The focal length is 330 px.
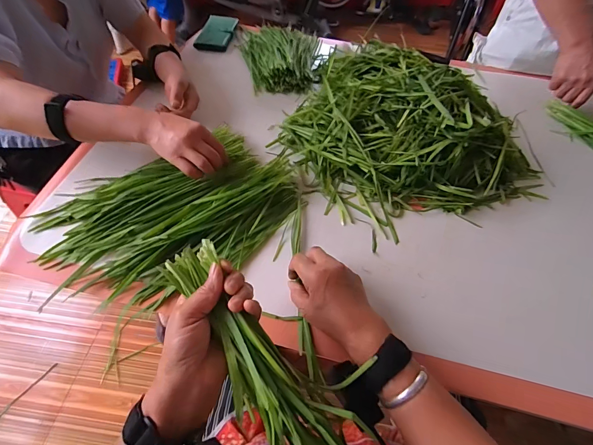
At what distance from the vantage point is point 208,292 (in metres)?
0.31

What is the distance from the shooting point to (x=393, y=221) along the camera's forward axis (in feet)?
1.72

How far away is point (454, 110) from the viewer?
21.07 inches

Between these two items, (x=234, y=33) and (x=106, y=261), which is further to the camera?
(x=234, y=33)

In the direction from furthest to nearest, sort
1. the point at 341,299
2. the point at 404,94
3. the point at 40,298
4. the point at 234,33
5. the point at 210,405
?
the point at 40,298 > the point at 234,33 > the point at 404,94 > the point at 341,299 > the point at 210,405

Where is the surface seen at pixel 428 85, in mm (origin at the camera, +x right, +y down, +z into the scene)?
(216, -224, 540)

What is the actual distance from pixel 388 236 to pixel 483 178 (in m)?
0.20

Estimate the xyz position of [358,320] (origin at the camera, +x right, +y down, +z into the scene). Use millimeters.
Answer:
(70, 110, 370)

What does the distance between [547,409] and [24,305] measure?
4.724 ft

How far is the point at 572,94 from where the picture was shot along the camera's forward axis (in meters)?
0.68

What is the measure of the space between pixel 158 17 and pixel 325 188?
199.3 centimetres

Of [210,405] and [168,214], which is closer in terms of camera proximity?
[210,405]

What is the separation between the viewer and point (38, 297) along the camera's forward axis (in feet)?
3.78

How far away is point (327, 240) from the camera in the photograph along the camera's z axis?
1.635 ft

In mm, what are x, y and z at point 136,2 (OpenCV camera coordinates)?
(-359, -496, 745)

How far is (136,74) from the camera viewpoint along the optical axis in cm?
68.9

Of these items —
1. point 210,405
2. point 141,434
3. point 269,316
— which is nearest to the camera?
point 141,434

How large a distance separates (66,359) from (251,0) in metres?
2.24

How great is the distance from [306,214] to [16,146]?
68.1 cm

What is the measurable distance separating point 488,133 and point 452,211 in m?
0.14

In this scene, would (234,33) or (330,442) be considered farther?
(234,33)

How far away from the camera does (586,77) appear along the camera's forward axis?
647 millimetres

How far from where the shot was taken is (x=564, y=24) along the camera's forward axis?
685mm
